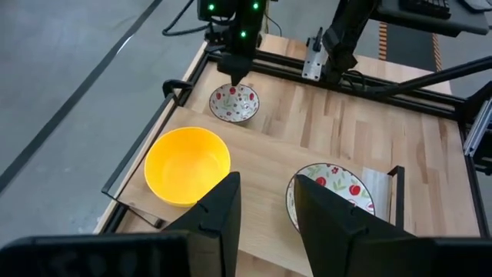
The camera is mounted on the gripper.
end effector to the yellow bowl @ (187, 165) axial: 28 centimeters
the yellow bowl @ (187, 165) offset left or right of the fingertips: 11 centimeters left
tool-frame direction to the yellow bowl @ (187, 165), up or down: down
